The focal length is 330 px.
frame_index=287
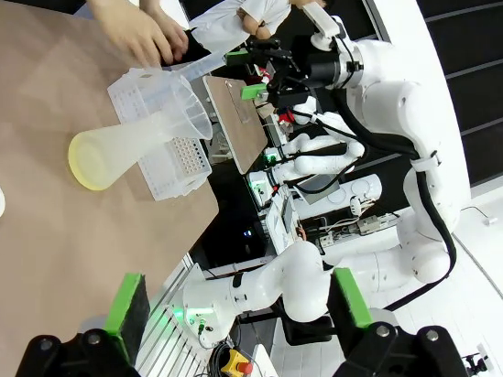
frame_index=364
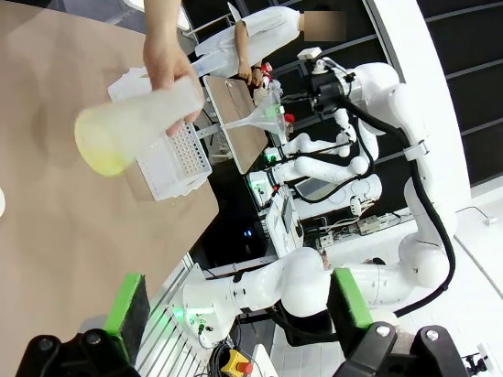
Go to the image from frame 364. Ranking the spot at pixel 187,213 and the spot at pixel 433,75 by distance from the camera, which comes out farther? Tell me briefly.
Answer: The spot at pixel 433,75 is the farther one.
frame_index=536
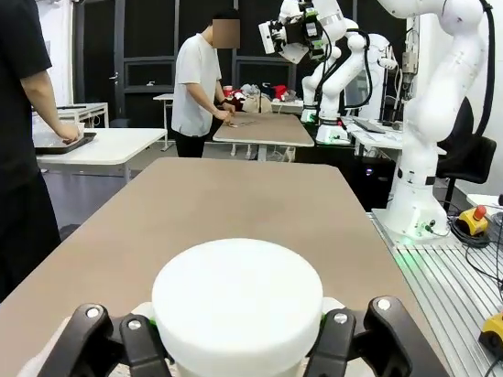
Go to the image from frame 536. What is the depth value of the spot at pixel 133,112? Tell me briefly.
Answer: I'd estimate 4.83 metres.
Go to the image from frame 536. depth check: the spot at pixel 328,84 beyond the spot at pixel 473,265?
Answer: yes
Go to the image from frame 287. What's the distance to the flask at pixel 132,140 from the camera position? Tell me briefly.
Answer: Maybe 0.47 metres.
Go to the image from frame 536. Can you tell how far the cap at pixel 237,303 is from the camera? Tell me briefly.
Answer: Its depth is about 0.09 metres.
